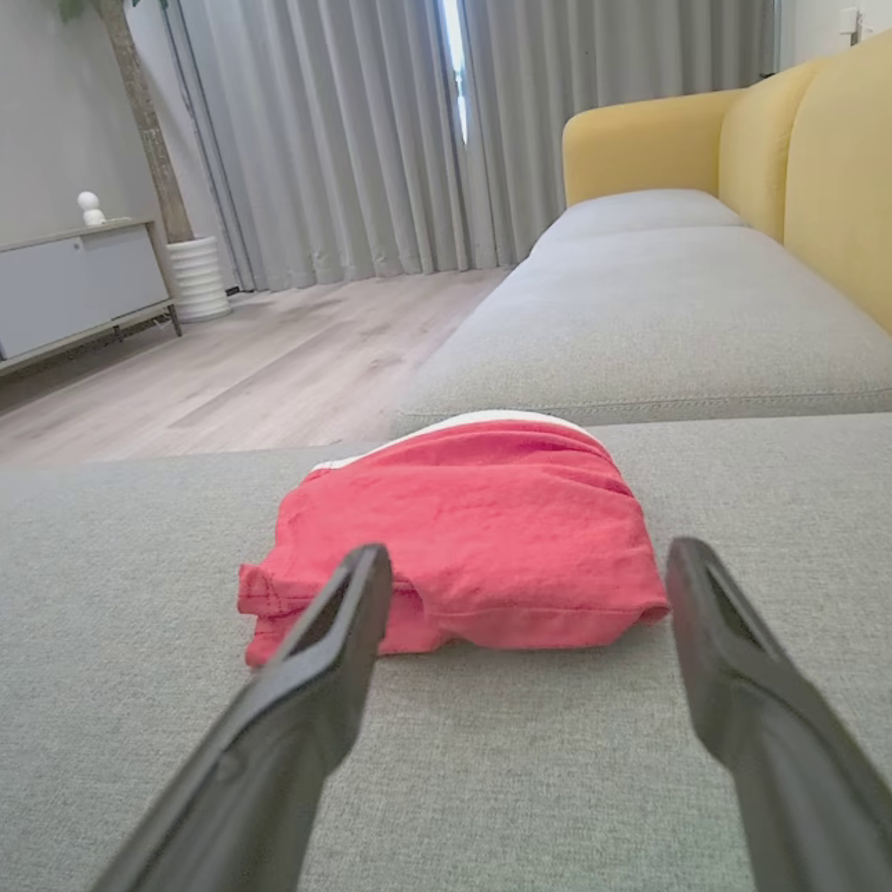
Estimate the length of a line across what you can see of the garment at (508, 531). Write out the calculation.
True size: about 16.4 cm
Edge pixels: (275, 544), (644, 524)
Apparent size = sqrt((644 - 275)^2 + (544 - 524)^2) = 370 px
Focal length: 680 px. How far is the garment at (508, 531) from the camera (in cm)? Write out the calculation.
Depth = focal length * true size / apparent size = 680 * 16.4 / 370 = 30.1 cm
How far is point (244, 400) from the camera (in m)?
2.01
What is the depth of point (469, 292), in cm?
307.5
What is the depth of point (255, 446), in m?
1.64
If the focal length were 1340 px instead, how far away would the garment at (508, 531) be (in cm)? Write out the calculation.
Depth = focal length * true size / apparent size = 1340 * 16.4 / 370 = 59.4 cm
